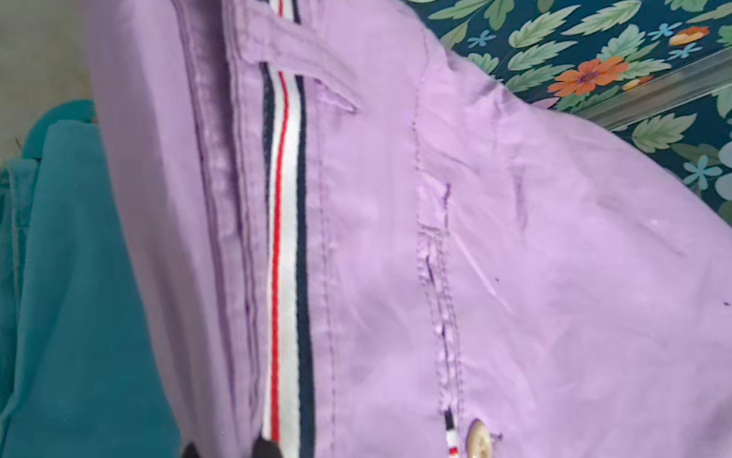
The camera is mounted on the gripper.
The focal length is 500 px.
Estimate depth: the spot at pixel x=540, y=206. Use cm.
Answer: around 24 cm
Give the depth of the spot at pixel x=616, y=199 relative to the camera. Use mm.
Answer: around 260 mm
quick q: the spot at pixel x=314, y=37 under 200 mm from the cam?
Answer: yes
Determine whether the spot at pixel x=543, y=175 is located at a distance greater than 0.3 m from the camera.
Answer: no
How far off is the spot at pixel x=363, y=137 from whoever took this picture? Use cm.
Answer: around 16 cm
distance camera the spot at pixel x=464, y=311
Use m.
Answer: around 0.19 m
